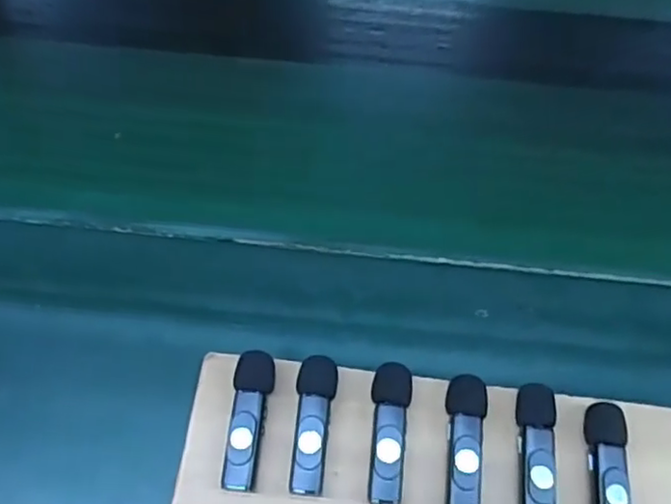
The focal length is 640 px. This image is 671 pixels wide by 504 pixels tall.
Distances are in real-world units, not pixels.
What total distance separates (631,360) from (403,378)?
12.3 centimetres

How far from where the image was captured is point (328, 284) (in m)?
0.363

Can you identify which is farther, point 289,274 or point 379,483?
point 289,274

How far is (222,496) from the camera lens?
294 mm

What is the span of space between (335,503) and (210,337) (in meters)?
0.106

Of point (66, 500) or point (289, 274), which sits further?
point (289, 274)

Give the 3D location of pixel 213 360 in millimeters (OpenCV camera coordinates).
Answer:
(-62, 55, 326)

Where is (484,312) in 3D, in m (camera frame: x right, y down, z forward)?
(0.081, 0.033, 0.349)

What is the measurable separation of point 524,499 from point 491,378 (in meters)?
0.060

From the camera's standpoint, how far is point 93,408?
1.043 feet

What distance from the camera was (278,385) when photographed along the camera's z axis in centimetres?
31.5

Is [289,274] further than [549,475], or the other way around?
[289,274]

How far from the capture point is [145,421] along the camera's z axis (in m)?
0.313

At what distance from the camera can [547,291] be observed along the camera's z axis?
1.173 ft

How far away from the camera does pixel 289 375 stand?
317 millimetres

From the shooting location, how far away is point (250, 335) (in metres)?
0.340

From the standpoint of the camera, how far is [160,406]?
316 mm

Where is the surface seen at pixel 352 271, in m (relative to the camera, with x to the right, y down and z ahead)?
(0.010, 0.011, 0.370)

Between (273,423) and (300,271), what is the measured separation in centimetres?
9.3

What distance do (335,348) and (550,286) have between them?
0.416 feet

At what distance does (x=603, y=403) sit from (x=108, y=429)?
242 millimetres
